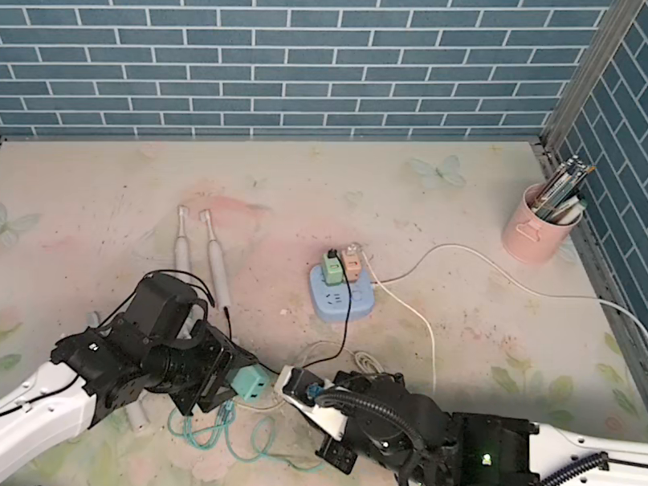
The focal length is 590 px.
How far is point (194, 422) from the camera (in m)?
0.866
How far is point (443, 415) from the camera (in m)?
0.564
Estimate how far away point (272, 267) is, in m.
1.039
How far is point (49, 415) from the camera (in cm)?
52.0
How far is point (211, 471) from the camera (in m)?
0.828
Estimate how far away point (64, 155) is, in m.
1.225
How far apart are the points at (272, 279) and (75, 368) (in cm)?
50.5
